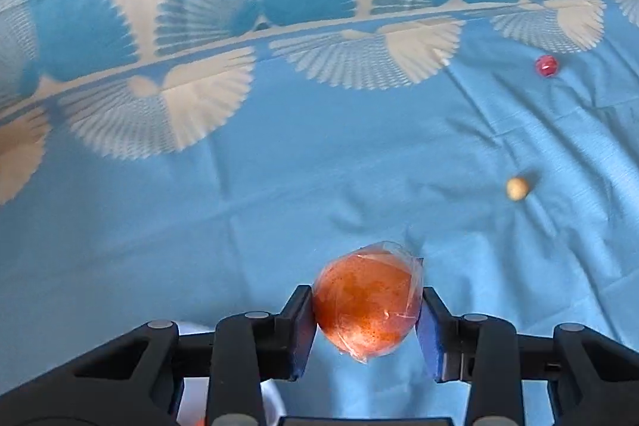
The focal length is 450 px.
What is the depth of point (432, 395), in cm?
34.0
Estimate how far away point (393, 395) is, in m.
0.337
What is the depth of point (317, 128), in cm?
49.8
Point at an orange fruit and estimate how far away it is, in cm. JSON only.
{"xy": [364, 308], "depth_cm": 13.3}
